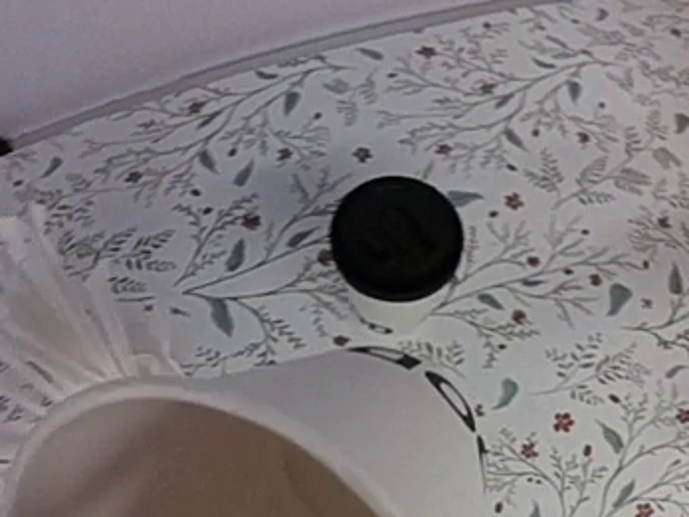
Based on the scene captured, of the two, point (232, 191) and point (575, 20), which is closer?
point (232, 191)

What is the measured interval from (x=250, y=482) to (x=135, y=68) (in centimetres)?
56.3

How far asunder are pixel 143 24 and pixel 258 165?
0.179 metres

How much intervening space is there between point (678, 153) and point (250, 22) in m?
0.444

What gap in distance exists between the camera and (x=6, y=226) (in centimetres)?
32.5

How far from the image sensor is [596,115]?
62.5 cm

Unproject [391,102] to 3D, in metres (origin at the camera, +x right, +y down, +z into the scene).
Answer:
(0.042, -0.150, 0.636)

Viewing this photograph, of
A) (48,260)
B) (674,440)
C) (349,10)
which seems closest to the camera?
(48,260)

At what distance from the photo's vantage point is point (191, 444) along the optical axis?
0.495ft

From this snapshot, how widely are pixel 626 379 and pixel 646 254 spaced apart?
0.397 ft

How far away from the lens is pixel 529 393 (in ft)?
1.645

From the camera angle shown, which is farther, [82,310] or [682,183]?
[682,183]

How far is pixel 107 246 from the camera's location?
0.575 metres

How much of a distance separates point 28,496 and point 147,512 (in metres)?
0.038

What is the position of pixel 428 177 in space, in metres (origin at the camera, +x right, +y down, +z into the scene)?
(0.074, -0.072, 0.596)

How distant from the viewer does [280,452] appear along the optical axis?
181 mm

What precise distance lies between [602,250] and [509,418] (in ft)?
0.576

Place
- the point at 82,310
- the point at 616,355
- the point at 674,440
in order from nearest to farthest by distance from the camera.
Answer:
1. the point at 82,310
2. the point at 674,440
3. the point at 616,355

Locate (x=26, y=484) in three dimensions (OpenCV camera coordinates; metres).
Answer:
(-0.057, 0.038, 0.105)

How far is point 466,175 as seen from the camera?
1.951 ft

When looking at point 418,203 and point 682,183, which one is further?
point 682,183

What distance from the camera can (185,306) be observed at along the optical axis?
546 mm

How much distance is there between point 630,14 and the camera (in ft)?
2.283
